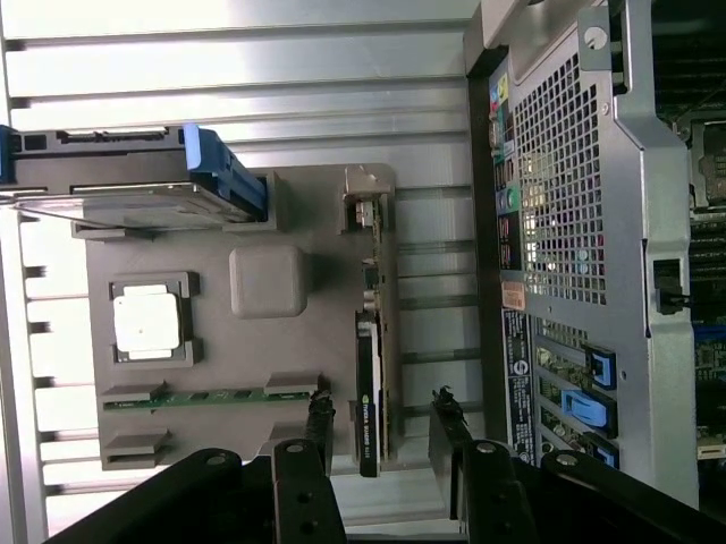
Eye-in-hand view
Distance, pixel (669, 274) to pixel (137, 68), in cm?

Close to 34.7 cm.

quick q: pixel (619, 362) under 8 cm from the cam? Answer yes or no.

No

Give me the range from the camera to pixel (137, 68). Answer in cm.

About 31.6 cm from the camera.

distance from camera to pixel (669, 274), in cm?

Close to 15.9 cm.

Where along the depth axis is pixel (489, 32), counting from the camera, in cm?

Around 25.8 cm.

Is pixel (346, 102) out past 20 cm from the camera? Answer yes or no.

Yes

